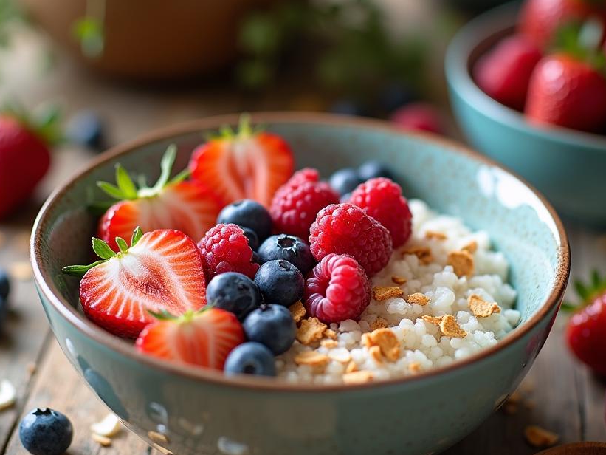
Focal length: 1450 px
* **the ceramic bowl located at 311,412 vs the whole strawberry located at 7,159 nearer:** the ceramic bowl
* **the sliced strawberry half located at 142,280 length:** 37 mm
